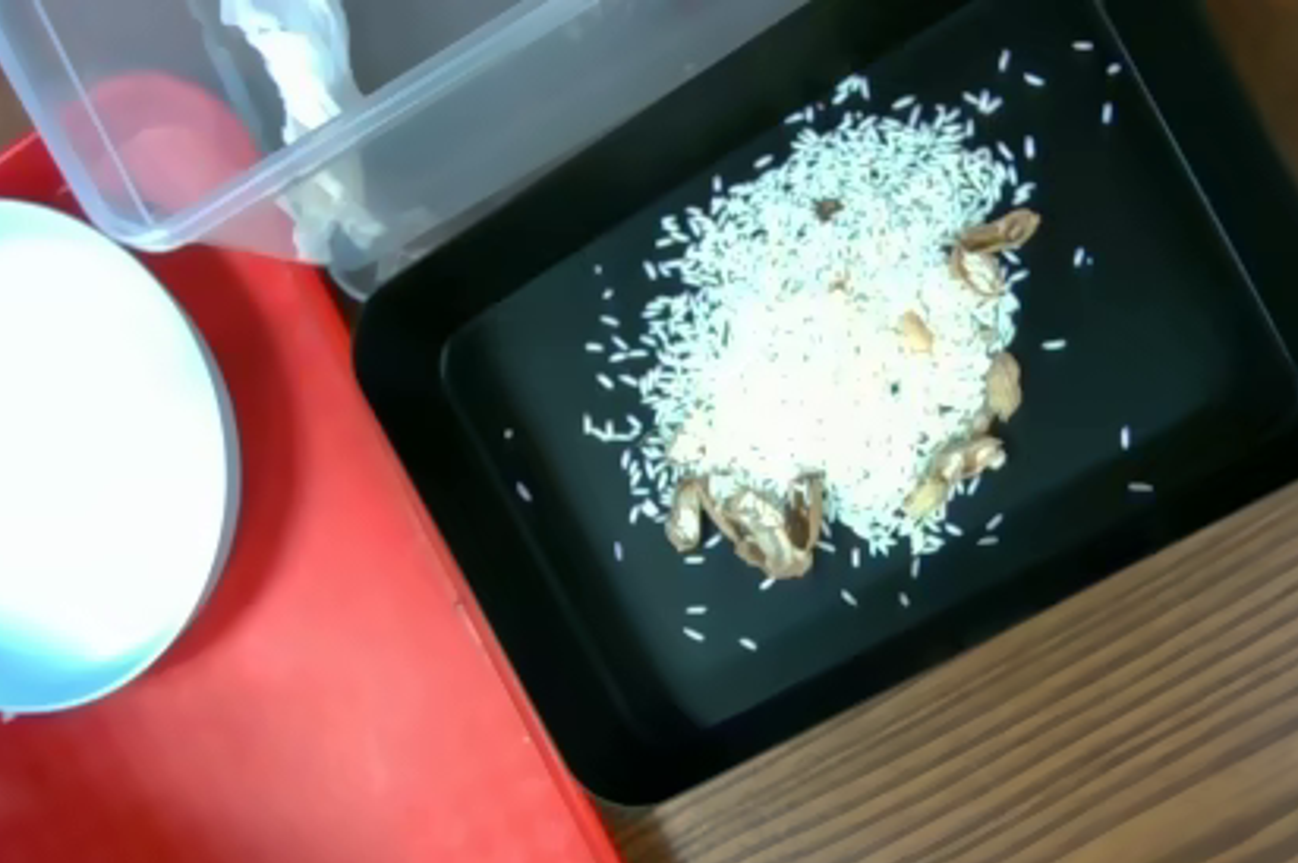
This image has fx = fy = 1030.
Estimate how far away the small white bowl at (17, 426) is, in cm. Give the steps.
Real size ≈ 18.6 cm
Opposite edges: (17, 203), (17, 710)
Size in the image = 710 − 203 = 507 px
Depth = focal length × real size / size in the image = 1030 × 18.6 / 507 = 37.8 cm
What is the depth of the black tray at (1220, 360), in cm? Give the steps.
Real size ≈ 27.2 cm
Opposite edges: (462, 558), (1258, 129)
Size in the image = √((1258 − 462)² + (558 − 129)²) = 904 px
Depth = focal length × real size / size in the image = 1030 × 27.2 / 904 = 31.0 cm
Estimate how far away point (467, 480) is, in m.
0.350
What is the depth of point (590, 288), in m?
0.347
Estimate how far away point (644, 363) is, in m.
0.347
